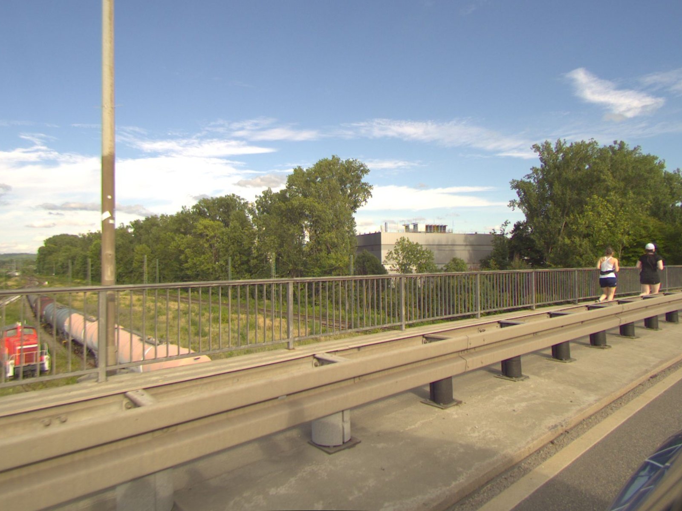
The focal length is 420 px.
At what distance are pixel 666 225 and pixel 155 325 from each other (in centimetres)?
7684

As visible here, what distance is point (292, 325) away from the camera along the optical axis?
55598 millimetres

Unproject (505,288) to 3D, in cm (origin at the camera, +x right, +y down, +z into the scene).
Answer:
(380, 74, 1007)

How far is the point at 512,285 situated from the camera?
10283 millimetres

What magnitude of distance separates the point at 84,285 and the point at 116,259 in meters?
0.52

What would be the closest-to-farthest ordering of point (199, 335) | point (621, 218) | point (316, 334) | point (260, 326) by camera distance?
point (316, 334) < point (199, 335) < point (260, 326) < point (621, 218)

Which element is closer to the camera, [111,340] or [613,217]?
[111,340]

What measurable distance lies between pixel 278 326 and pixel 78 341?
24.6 meters

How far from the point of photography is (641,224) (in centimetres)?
6200

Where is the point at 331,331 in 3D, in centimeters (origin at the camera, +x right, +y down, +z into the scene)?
(-127, 902, 5190)

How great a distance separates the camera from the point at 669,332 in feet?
25.5

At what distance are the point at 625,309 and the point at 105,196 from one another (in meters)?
7.23

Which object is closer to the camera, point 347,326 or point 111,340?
point 111,340

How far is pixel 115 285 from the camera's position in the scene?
4.44 m

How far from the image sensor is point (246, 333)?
5093cm

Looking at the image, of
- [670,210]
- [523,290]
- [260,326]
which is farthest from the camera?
[670,210]

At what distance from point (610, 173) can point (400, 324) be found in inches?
1880

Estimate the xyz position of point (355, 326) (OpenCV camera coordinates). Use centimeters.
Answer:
(213, 1055, 6551)

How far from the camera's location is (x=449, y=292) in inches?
338

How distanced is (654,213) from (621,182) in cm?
762

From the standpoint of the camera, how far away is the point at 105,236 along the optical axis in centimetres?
468

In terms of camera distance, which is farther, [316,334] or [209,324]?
[209,324]

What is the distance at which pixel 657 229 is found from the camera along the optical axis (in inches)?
2588
